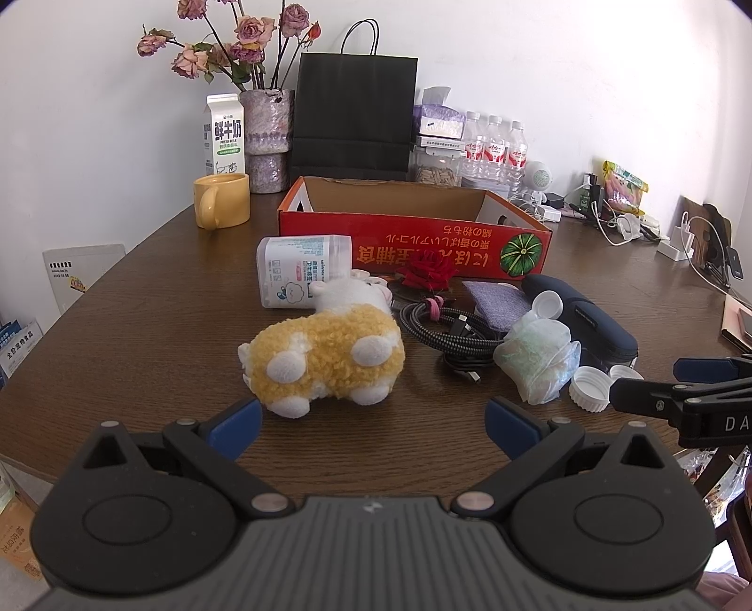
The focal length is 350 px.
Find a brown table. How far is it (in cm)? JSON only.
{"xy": [141, 329], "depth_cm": 27.8}
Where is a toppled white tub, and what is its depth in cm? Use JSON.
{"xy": [301, 270], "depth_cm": 29.6}
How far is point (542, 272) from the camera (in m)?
0.461
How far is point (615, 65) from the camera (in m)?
0.653
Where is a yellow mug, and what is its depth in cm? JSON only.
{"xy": [221, 200], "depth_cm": 48.9}
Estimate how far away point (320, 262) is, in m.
0.295
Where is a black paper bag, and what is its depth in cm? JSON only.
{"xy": [353, 118], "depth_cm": 66.3}
